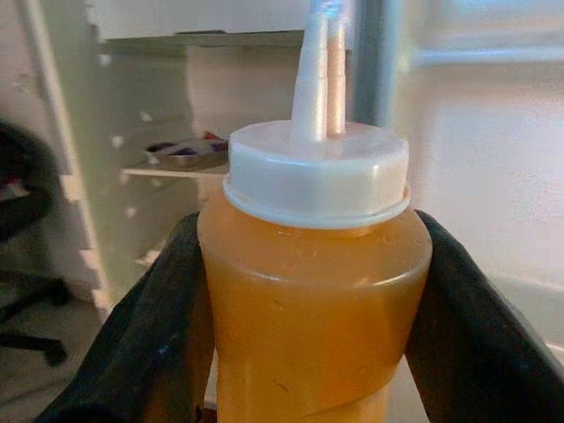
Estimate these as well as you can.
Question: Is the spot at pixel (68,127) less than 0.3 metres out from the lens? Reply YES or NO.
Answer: NO.

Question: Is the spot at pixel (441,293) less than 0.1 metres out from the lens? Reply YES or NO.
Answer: YES.

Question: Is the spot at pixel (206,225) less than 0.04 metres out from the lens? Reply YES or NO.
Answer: NO.

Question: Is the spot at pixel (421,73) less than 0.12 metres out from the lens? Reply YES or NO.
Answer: NO.

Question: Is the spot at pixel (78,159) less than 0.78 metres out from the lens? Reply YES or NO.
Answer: YES.

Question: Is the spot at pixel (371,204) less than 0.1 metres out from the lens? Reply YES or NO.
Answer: YES.

